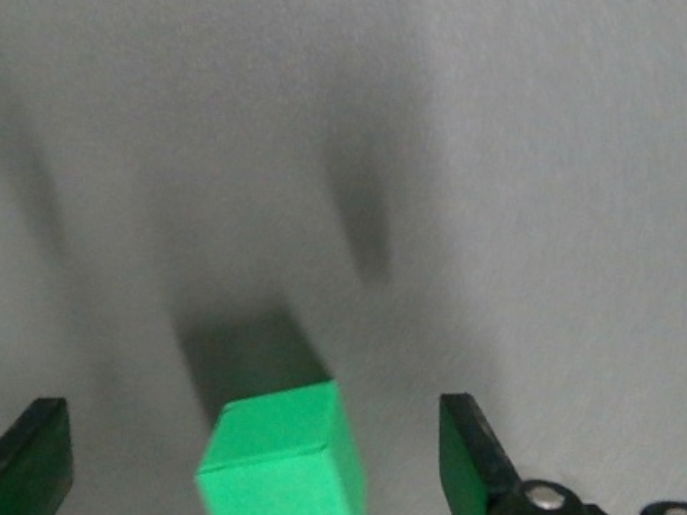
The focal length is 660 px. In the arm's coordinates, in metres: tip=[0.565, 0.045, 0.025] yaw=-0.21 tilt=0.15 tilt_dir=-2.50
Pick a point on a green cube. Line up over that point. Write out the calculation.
Green cube: at (282, 488)
Going straight down, the gripper lands at: (258, 435)
Gap right in the image ≈ 0.007 m
Gap up in the image ≈ -0.009 m
Image right, in the arm's axes = (cos(yaw), sin(yaw)) = (cos(-0.21), sin(-0.21)) = (0.978, -0.208)
Image up, in the arm's axes = (-sin(yaw), cos(yaw)) = (0.208, 0.978)
Move = gap right × image right + gap up × image up = 0.007 × (0.978, -0.208) + (-0.009) × (0.208, 0.978) = (0.005, -0.010) m
New position = tip + move = (0.565, 0.045) + (0.005, -0.010) = (0.570, 0.035) m
Distance to move = √(0.005² + (-0.010)²) = 0.011 m
Already lined up (within 0.02 m)? 0.011 < 0.02, so yes
